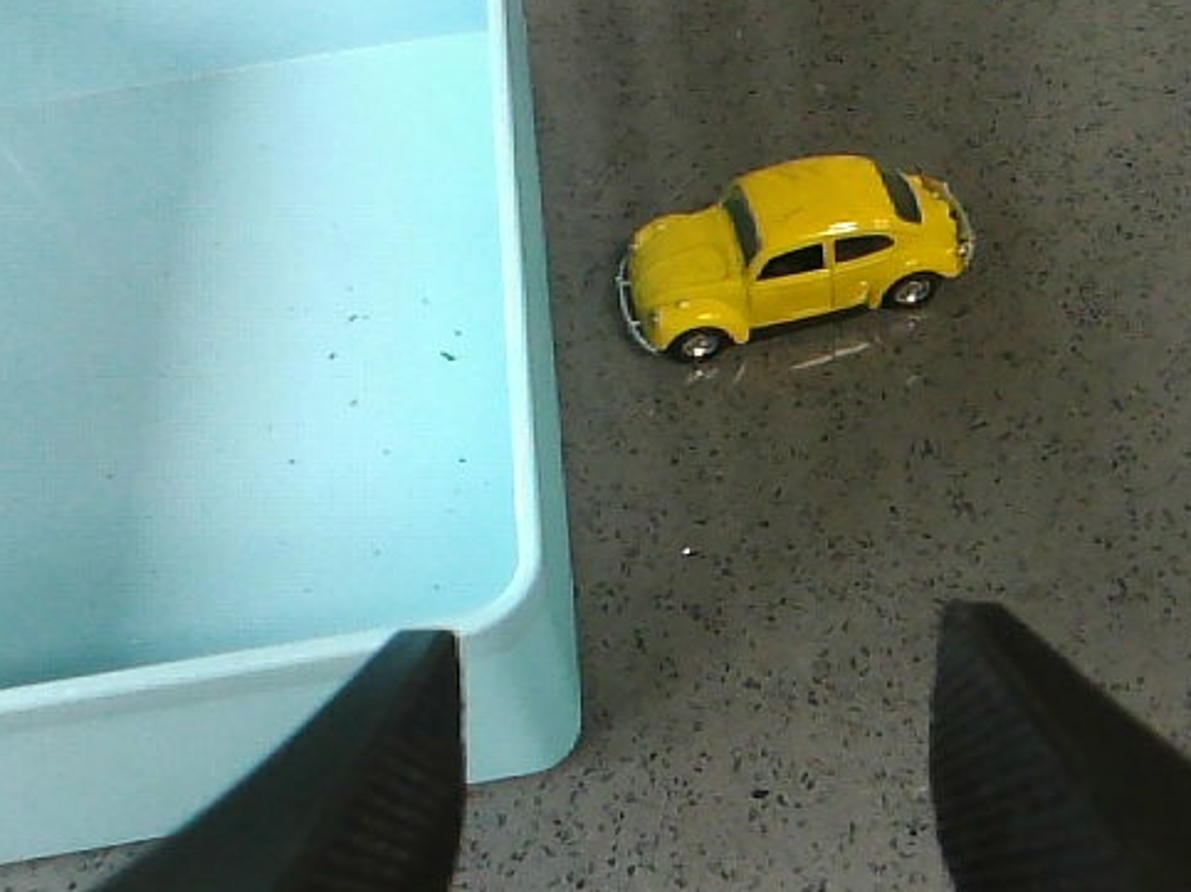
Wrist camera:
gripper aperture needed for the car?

4.9 centimetres

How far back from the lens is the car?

35.8 centimetres

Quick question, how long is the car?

11.1 centimetres

